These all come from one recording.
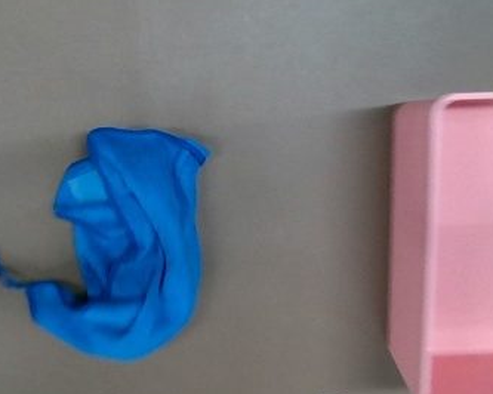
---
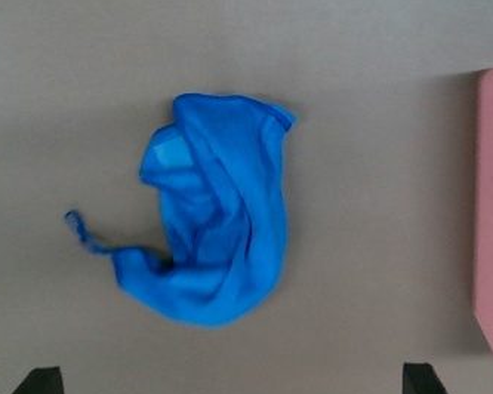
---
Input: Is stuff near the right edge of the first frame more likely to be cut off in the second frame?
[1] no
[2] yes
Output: [2] yes
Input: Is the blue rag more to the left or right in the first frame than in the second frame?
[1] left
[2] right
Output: [1] left
